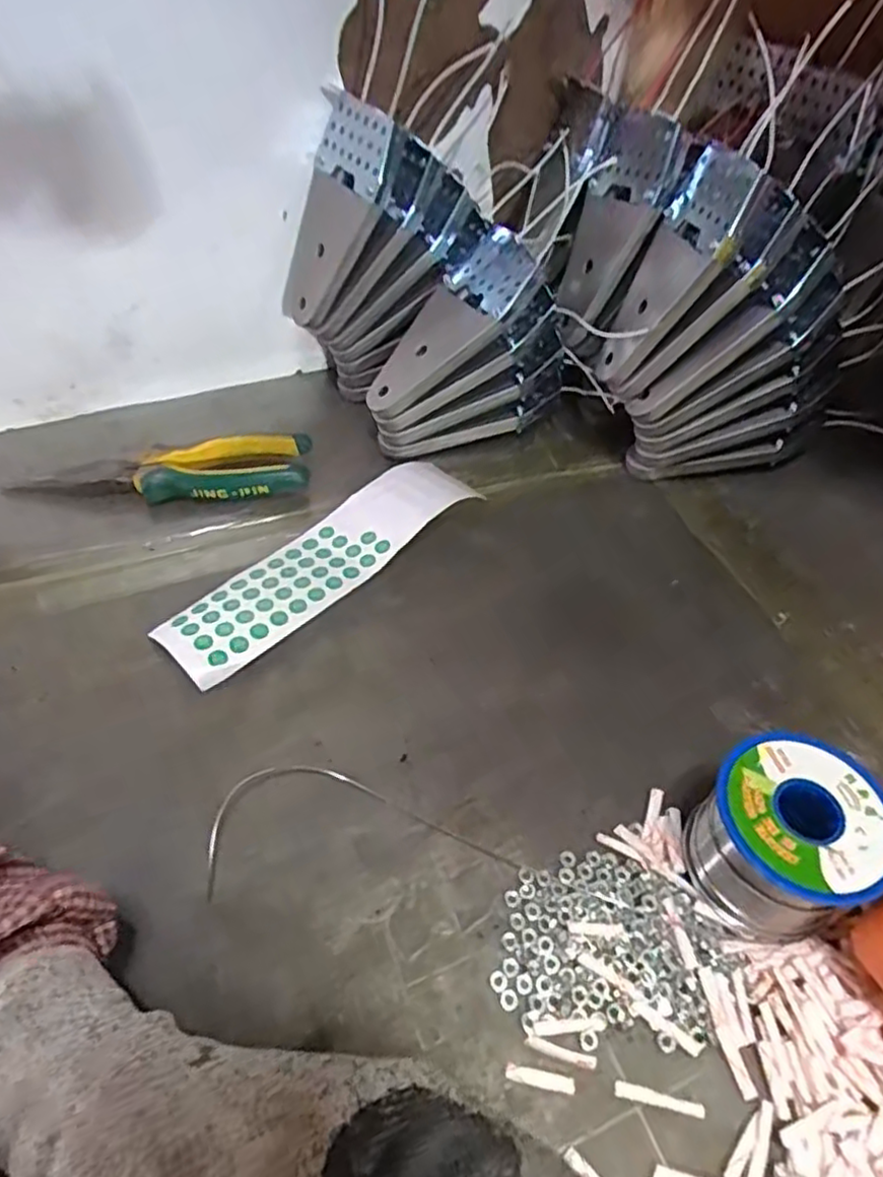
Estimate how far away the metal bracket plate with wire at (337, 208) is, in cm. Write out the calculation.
Edges: (355, 97), (307, 328)
Physical span ≈ 15.4 cm
Apparent span = √((355 - 307)² + (328 - 97)²) = 236 px
Focal length ≈ 680 px
Depth = focal length × physical span / apparent span = 680 × 15.4 / 236 = 44.4 cm
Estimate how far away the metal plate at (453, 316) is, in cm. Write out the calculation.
Edges: (367, 406), (529, 253)
Physical span ≈ 14.8 cm
Apparent span = √((529 - 367)² + (406 - 253)²) = 223 px
Depth = focal length × physical span / apparent span = 680 × 14.8 / 223 = 45.1 cm
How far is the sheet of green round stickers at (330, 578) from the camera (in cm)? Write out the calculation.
Edges: (178, 666), (456, 478)
Physical span ≈ 20.2 cm
Apparent span = √((456 - 178)² + (666 - 478)²) = 336 px
Depth = focal length × physical span / apparent span = 680 × 20.2 / 336 = 40.9 cm
